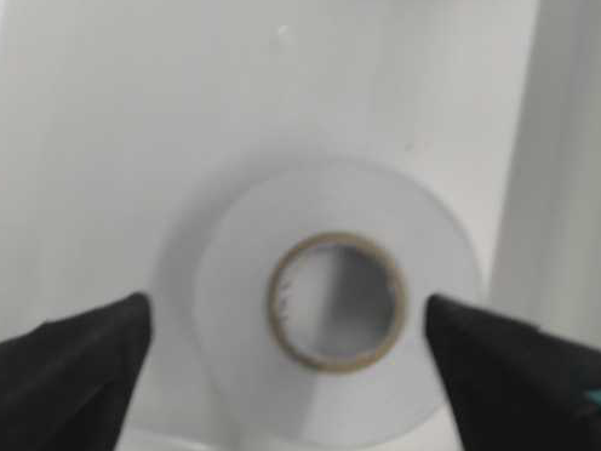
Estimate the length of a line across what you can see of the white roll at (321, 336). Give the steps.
Actual size ≈ 7.2 cm
Edges: (287, 438), (378, 167)
Size in pixels = √((378 - 287)² + (438 - 167)²) = 286 px
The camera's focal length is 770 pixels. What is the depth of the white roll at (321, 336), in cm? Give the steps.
Depth = focal length × actual size / size in pixels = 770 × 7.2 / 286 = 19.4 cm
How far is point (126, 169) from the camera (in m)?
0.224
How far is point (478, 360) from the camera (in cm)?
13.1
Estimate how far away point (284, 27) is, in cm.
22.2
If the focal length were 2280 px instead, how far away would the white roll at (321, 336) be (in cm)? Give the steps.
Depth = focal length × actual size / size in pixels = 2280 × 7.2 / 286 = 57.4 cm
